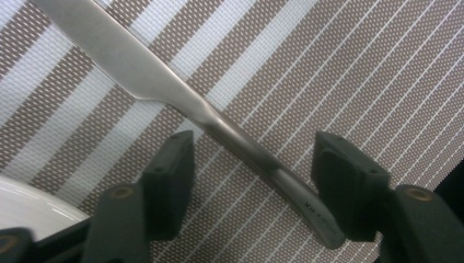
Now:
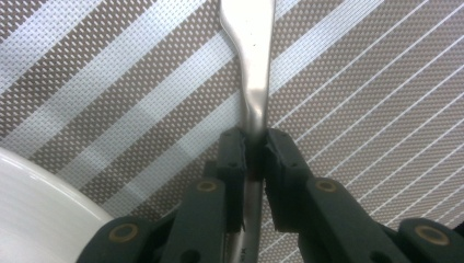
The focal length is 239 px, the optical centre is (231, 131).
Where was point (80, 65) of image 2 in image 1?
[60, 97]
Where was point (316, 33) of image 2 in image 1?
[264, 38]
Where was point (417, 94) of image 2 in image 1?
[366, 77]
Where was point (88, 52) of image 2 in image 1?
[66, 84]
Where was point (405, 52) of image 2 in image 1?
[345, 42]
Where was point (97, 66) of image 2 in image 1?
[76, 95]
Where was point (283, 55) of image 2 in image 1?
[239, 61]
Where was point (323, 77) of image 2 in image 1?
[278, 72]
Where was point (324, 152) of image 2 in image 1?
[294, 141]
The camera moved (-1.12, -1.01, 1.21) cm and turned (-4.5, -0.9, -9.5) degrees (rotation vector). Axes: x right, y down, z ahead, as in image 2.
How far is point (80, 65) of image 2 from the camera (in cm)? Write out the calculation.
Match in image 1: (60, 97)
Lens distortion: small
Corrected for the turn = (60, 97) rotated by (4.5, 0.9, 9.5) degrees = (72, 50)
Parallax in y = 50 - 65 = -15 px
Pixels from centre = 50 - 131 = -81 px
Depth = (focal length * move down - pixels from centre * move ahead) / parallax = (239 * (-1.01) - (-81) * 1.21) / (-15) = (-241.39 - (-98.01)) / (-15) = -143.38 / (-15) = 9.6 cm
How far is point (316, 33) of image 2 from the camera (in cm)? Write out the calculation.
Match in image 1: (264, 38)
Lens distortion: small
Corrected for the turn = (264, 38) rotated by (4.5, 0.9, 9.5) degrees = (286, 23)
Parallax in x = 286 - 316 = -30 px
Pixels from centre = 286 - 231 = 55 px
Depth = (focal length * move right - pixels from centre * move ahead) / parallax = (239 * (-1.12) - 55 * 1.21) / (-30) = (-267.68 - 66.55) / (-30) = -334.23 / (-30) = 11.1 cm
